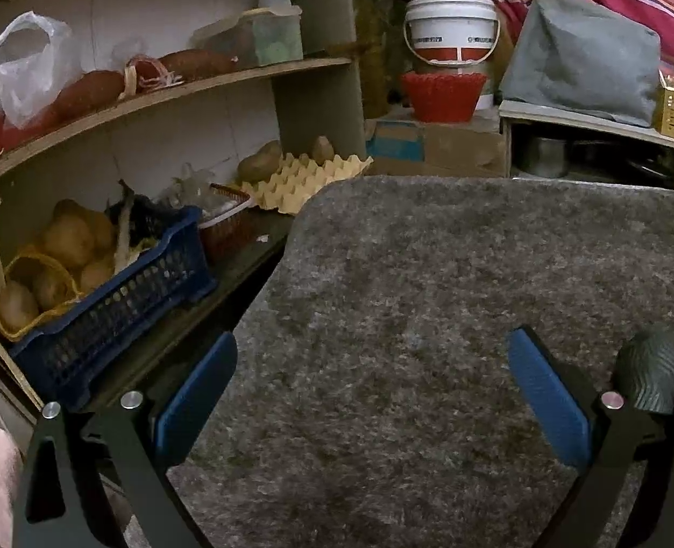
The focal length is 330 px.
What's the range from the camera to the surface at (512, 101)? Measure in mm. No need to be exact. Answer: 823 millimeters
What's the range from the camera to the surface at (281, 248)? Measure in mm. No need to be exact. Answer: 600 millimeters
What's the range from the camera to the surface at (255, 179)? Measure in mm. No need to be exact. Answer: 735 millimeters
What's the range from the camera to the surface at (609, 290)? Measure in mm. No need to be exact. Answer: 236 millimeters
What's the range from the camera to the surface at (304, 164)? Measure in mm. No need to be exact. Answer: 824 millimeters
